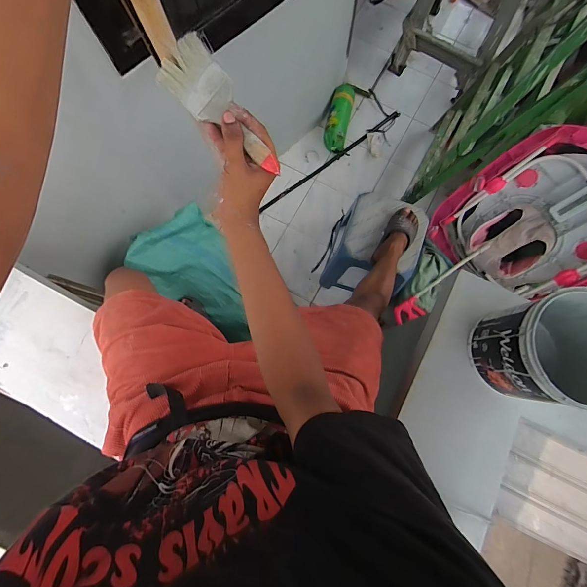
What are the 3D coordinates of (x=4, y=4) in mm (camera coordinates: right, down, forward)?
(-166, -166, 184)

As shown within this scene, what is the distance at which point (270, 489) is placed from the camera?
0.289 metres

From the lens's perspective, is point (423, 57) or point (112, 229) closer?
point (112, 229)

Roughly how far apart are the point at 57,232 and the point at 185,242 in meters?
0.384

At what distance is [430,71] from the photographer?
1858 millimetres

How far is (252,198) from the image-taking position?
0.398 metres

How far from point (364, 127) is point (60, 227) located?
1.535 meters

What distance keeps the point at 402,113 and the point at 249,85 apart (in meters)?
0.894

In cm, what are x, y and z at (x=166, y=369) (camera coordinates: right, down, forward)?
(-21.4, 12.8, 54.5)

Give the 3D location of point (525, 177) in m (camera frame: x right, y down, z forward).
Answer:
(0.861, -0.431, 1.194)

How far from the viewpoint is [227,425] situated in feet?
1.416

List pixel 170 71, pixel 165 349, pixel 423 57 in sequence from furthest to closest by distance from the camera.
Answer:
1. pixel 423 57
2. pixel 165 349
3. pixel 170 71

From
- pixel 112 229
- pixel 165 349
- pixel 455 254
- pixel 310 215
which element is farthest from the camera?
pixel 310 215

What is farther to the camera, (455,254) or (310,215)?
(310,215)

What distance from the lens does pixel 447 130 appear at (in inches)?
60.11

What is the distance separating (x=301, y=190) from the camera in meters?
1.696

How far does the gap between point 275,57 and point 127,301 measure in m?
1.334

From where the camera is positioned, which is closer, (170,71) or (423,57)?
(170,71)

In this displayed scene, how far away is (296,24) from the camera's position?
1340mm

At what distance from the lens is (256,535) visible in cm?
25.1

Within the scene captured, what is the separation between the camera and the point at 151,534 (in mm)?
292

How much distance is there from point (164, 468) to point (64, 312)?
48.2cm

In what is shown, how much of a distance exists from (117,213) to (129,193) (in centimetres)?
8.3
